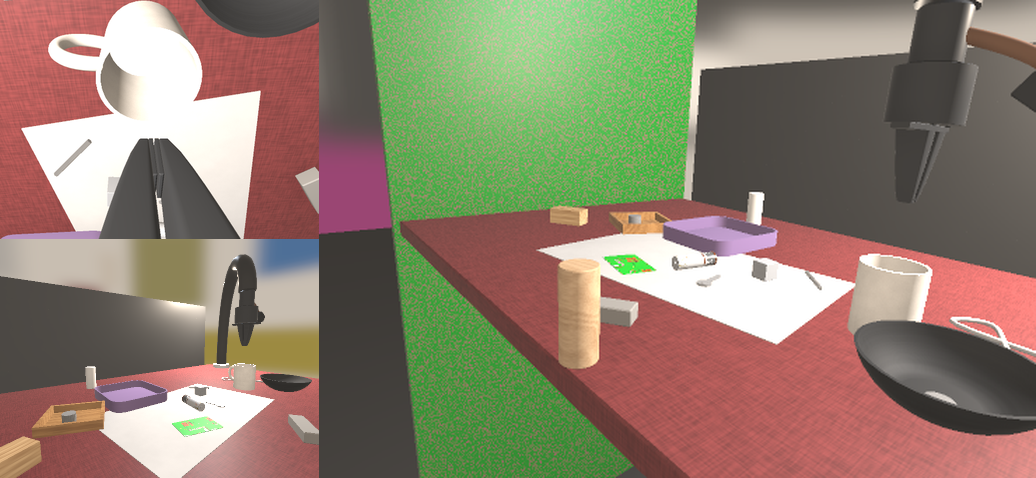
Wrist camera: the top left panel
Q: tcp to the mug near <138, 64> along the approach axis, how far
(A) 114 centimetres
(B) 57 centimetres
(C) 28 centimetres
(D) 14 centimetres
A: D
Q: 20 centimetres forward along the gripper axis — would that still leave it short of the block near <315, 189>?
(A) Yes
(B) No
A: B
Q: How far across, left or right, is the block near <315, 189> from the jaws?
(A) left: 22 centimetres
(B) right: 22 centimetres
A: B
